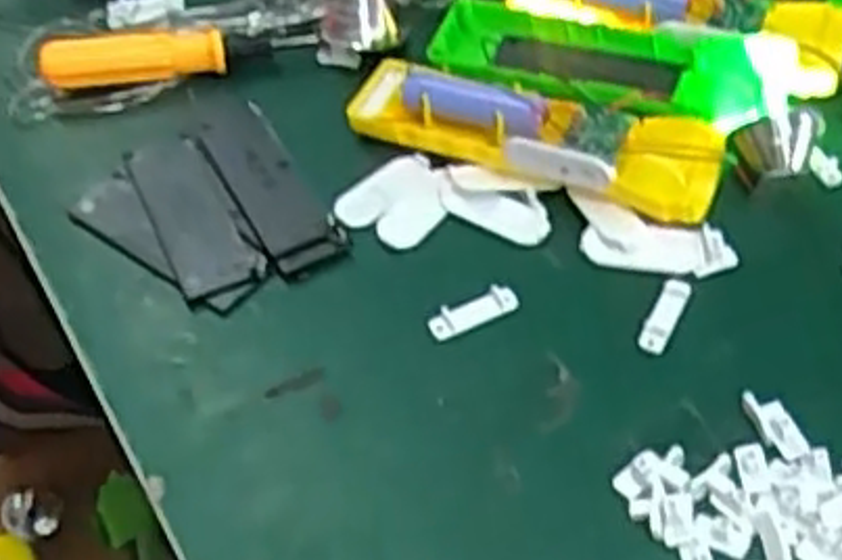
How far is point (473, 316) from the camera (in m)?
0.47
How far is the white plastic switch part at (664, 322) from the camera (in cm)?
48.0
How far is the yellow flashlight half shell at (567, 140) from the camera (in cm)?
52.6
